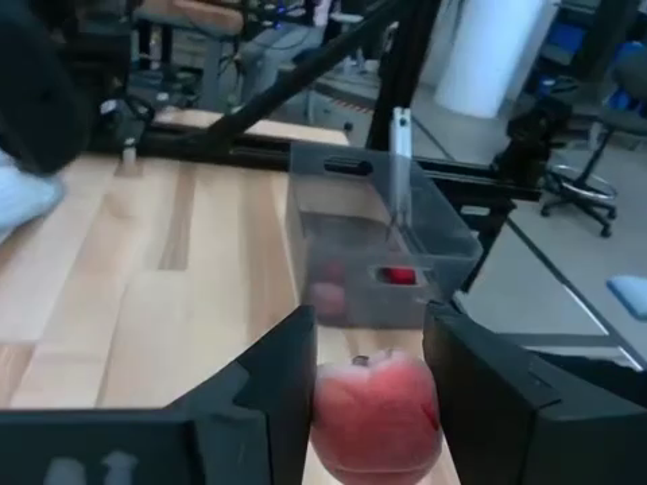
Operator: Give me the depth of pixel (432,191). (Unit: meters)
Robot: The camera is 0.427 meters from pixel (432,191).
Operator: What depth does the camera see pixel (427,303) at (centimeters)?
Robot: 35.7 centimeters from the camera.
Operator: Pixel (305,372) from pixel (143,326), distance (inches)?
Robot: About 10.6 inches apart.
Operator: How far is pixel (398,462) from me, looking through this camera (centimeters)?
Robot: Depth: 9.0 centimeters.
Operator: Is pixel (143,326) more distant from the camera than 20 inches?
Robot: Nope
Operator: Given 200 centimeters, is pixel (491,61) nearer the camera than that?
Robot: Nope
